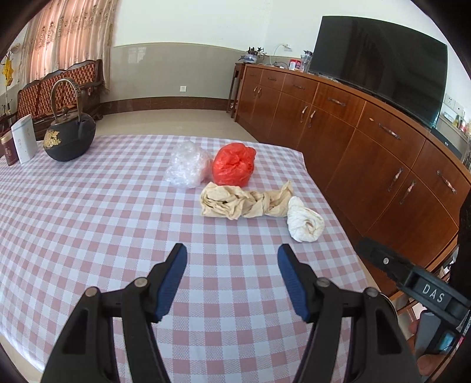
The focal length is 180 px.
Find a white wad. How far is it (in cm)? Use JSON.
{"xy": [304, 220], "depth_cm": 22.0}
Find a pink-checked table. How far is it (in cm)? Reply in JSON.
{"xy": [88, 212], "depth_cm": 20.3}
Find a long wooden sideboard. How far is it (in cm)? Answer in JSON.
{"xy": [367, 141], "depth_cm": 68.5}
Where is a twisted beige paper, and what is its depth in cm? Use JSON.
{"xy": [244, 202], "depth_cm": 21.5}
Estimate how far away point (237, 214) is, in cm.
20.4
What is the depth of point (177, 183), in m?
0.251
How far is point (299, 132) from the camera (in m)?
1.154
